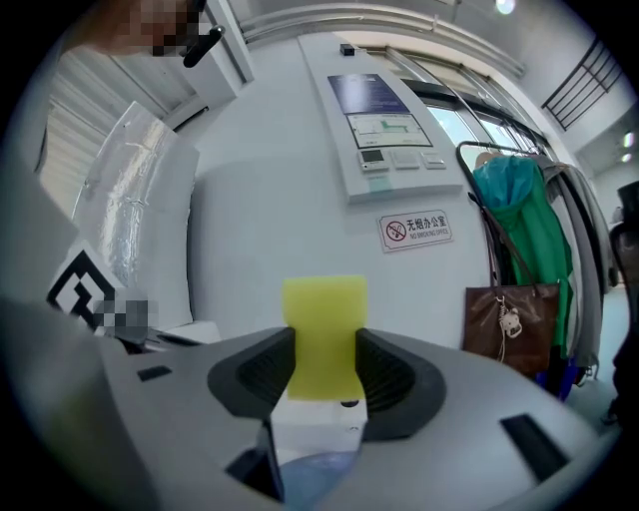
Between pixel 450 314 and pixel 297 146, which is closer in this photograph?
pixel 450 314

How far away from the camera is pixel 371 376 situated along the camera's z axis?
0.252 feet

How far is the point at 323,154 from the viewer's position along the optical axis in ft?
1.669

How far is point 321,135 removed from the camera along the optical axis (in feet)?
1.726

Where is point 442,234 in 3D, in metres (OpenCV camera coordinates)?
(0.388, -0.066, 0.417)

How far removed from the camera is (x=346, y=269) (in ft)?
1.427

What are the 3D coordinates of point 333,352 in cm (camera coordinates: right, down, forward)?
(0.7, 7.5, 10.2)

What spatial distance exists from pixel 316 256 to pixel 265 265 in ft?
0.541

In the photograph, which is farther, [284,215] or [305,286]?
[284,215]

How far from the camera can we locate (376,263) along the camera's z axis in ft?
1.407

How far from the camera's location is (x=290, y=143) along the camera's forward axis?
53.3 centimetres

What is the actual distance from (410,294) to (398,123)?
64.9cm

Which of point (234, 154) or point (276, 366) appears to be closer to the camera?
point (276, 366)

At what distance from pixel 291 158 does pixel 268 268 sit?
16.76 inches

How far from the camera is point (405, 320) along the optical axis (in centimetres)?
38.9

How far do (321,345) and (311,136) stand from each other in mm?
704

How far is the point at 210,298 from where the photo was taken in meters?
0.452

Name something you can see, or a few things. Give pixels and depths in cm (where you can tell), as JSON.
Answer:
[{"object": "plate", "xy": [314, 473]}, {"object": "scrubber", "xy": [322, 335], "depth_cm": 10.4}]
